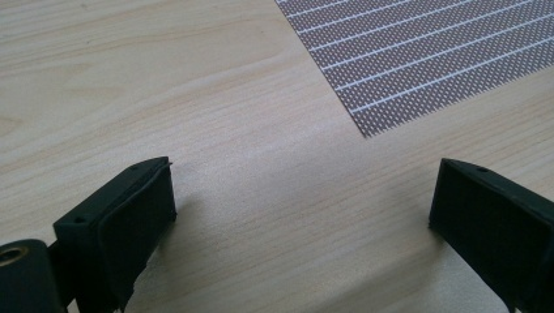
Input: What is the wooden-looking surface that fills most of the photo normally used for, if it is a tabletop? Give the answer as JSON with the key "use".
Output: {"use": "putting things on, such as for working or eating"}
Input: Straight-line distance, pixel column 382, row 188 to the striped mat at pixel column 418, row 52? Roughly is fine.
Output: 7cm.
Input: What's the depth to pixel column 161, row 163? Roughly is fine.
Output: 8cm.
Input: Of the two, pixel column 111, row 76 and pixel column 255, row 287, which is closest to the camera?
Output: Pixel column 255, row 287.
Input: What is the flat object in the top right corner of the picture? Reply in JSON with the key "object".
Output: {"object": "woven placemat"}
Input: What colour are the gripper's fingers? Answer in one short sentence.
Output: The gripper's fingers are black.
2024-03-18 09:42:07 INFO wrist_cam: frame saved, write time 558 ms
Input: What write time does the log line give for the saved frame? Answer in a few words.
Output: 558 ms
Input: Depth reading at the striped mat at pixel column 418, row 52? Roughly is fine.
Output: 13cm.
